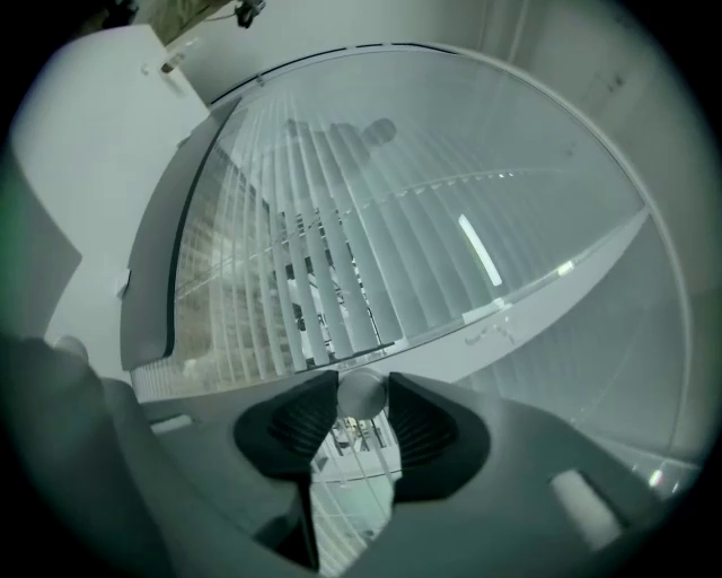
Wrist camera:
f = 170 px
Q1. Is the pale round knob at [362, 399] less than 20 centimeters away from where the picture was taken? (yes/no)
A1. Yes

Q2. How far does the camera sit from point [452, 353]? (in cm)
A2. Roughly 11.4 centimeters

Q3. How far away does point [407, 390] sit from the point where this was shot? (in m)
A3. Roughly 0.076 meters

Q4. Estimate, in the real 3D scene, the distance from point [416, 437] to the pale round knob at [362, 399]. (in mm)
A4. Roughly 43 millimeters

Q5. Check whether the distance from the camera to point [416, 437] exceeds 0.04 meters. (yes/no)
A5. Yes

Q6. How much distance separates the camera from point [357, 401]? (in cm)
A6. Roughly 9.7 centimeters

